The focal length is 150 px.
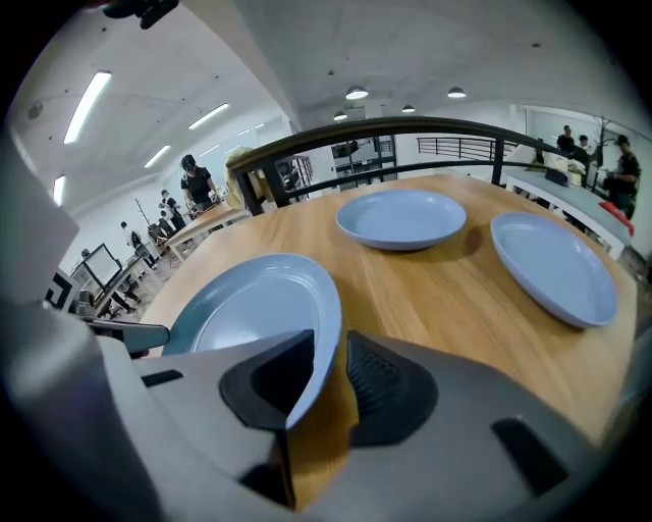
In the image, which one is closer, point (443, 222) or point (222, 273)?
point (222, 273)

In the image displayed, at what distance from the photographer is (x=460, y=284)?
153mm

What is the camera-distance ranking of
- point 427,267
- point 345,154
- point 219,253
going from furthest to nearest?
point 345,154, point 219,253, point 427,267

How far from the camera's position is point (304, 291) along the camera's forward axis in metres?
0.17

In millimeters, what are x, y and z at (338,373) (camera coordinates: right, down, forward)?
(7, 112, 125)

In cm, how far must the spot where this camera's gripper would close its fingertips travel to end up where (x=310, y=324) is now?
4.2

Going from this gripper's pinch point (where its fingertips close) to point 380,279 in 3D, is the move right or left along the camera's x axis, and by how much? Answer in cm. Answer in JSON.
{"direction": "right", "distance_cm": 7.2}

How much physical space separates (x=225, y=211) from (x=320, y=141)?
86.6cm

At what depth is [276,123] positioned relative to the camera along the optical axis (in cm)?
352.0

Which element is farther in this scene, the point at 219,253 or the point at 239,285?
the point at 219,253

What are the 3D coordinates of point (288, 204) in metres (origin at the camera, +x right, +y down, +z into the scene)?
(-0.207, -0.253, 0.712)

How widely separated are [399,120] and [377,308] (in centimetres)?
76.8

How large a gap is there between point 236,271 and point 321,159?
6.99m

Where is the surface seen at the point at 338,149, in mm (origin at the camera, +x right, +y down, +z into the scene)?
(323, -4632, 5854)

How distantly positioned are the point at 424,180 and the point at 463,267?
483 millimetres

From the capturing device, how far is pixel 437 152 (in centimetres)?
490.2

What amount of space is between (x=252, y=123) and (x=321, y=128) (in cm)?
491.7

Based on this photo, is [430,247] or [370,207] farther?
[370,207]

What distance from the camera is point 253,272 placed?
212 mm

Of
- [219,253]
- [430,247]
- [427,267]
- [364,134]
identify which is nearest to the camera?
[427,267]

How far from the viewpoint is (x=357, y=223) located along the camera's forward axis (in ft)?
1.02

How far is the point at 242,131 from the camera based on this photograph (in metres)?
3.40

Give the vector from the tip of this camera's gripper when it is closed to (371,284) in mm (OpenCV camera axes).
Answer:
(59, -16, 85)

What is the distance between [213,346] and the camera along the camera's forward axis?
0.15 meters

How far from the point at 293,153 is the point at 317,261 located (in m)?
0.56

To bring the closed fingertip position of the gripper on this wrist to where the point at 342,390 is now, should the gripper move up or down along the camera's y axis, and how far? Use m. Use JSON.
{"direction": "down", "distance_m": 0.061}

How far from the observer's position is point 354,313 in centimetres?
16.5
